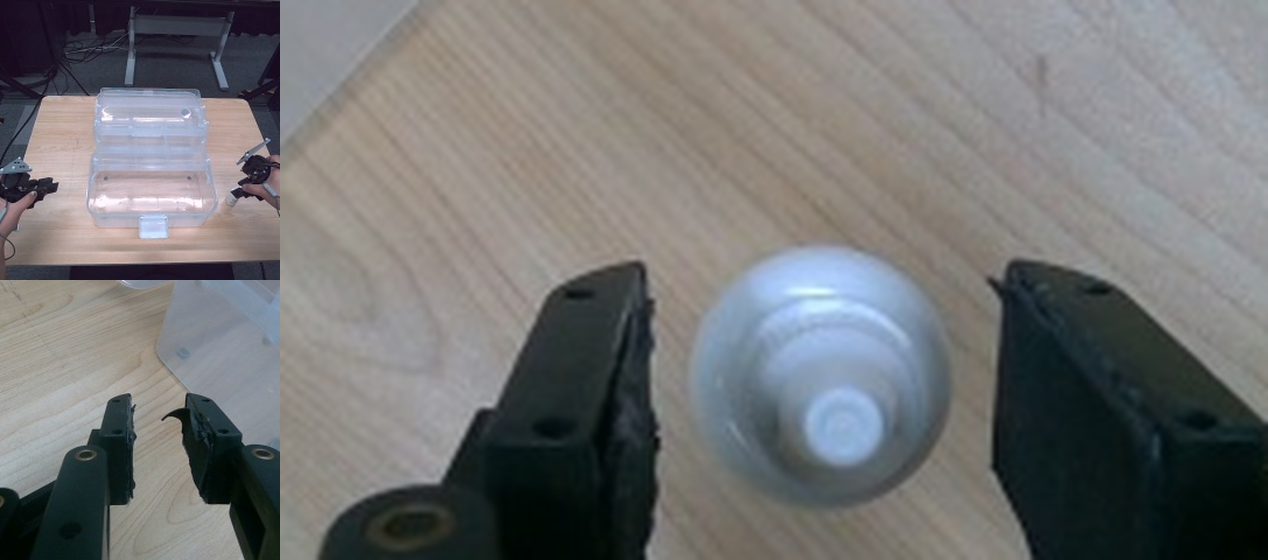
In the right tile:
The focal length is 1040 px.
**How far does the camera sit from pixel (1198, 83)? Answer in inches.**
Its depth is about 6.6 in.

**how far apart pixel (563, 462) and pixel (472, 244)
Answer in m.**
Roughly 0.101 m in a straight line.

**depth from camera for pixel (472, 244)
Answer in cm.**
It's roughly 16.7 cm from the lens.

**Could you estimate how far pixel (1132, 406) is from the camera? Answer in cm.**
The camera is 7.7 cm from pixel (1132, 406).

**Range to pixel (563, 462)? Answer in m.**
About 0.073 m.

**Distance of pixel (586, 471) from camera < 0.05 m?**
no

